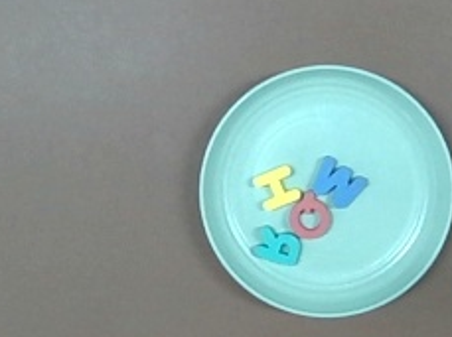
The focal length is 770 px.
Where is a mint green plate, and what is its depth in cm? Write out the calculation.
Position in the image: (310, 113)
Edge pixels: (327, 66), (327, 316)
Size in pixels = 316 − 66 = 250 px
True size ≈ 19.9 cm
Distance from the camera = focal length × true size / size in pixels = 770 × 19.9 / 250 = 61.3 cm
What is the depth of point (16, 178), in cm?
63.6
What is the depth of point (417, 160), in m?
0.611
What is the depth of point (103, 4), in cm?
62.0
